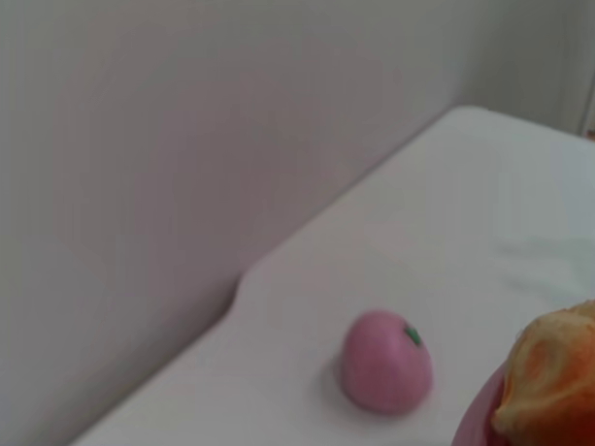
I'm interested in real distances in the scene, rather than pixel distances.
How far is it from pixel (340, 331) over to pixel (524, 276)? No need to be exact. It's about 16 centimetres.
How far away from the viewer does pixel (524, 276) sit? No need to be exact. Depth: 48 centimetres.
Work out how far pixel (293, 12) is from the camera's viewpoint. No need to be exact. 44 centimetres.
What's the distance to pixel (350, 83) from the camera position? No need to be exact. It's 55 centimetres away.
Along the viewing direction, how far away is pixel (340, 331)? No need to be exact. Estimated at 44 centimetres.
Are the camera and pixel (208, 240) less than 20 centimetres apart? no
